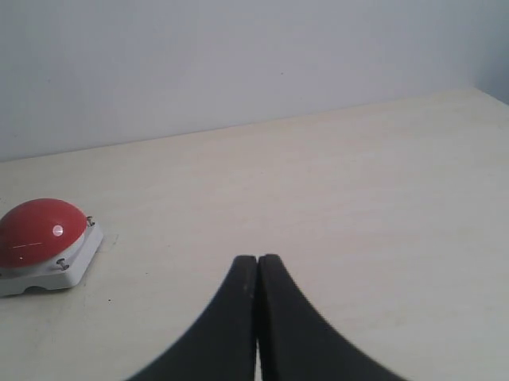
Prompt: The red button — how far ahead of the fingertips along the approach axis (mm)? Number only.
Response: 240

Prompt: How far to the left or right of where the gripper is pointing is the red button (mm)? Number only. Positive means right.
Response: -202

